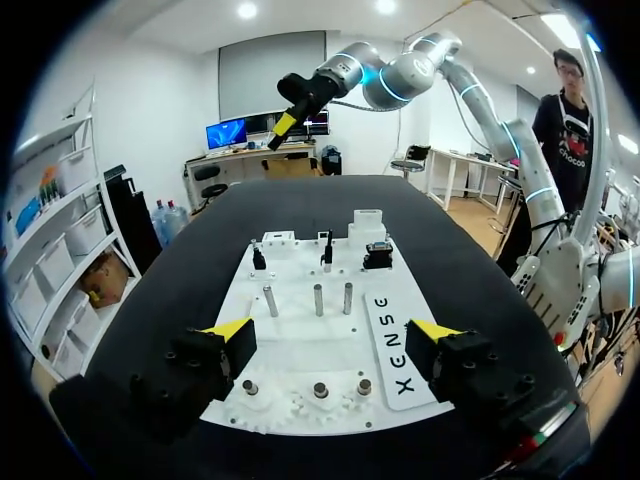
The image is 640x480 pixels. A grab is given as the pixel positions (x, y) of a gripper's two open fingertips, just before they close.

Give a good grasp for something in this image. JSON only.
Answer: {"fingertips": [[360, 252], [395, 277]]}

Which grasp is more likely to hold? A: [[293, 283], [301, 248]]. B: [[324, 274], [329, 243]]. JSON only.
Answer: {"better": "B", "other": "misses"}

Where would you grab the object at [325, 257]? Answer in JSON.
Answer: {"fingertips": [[314, 257], [339, 257]]}

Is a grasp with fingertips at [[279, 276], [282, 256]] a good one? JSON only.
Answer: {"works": false, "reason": "misses"}

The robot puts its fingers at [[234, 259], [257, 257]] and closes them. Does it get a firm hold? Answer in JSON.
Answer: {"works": false, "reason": "misses"}

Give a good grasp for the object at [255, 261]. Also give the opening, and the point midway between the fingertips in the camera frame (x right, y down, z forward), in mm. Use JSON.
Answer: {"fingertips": [[249, 269], [274, 266]], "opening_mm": 36, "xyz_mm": [-94, 32, 277]}

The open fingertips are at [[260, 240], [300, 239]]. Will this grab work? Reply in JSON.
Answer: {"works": true}

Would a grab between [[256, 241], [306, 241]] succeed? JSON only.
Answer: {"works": true}

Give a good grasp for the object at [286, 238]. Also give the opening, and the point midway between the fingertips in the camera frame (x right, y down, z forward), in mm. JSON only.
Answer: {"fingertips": [[258, 243], [301, 245]], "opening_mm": 76, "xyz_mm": [-84, 0, 345]}

